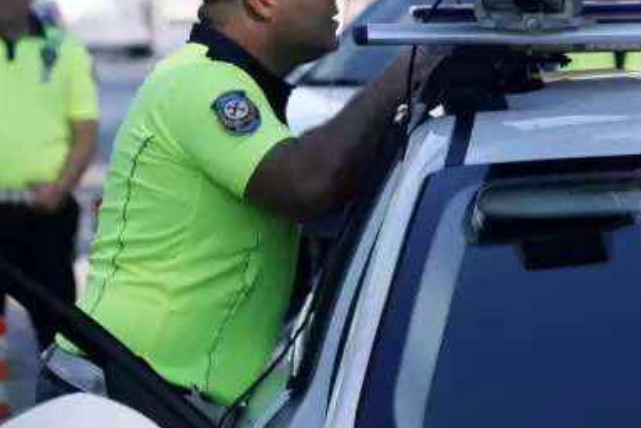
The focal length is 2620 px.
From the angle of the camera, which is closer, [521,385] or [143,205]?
[521,385]

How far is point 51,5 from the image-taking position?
36636mm

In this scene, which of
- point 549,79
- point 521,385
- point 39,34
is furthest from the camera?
point 39,34

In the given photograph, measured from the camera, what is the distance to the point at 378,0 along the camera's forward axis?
1285 centimetres

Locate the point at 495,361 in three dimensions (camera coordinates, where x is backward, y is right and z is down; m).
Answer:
(-3.35, 0.22, 0.19)

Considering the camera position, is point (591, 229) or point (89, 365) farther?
point (89, 365)

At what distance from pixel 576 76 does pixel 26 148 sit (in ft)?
15.9

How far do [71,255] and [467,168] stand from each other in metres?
5.59

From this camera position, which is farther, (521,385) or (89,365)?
(89,365)

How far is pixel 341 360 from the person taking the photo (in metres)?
3.41

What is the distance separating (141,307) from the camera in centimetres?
438

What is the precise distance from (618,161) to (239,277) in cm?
105

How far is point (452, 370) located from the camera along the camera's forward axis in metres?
3.33

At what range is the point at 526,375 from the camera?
3.34m

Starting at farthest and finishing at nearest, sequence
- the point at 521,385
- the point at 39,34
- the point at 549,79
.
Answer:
the point at 39,34, the point at 549,79, the point at 521,385

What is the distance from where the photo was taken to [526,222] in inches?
138

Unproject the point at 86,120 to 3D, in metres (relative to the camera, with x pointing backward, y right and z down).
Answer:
(-9.00, -0.80, -0.32)

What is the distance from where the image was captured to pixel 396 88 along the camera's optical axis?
167 inches

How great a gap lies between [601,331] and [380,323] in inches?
11.5

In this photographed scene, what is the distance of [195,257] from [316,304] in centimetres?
22

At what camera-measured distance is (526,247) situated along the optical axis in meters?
3.49

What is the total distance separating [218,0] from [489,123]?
111 centimetres

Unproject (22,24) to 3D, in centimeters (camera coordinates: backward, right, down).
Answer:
(-902, -102, -65)
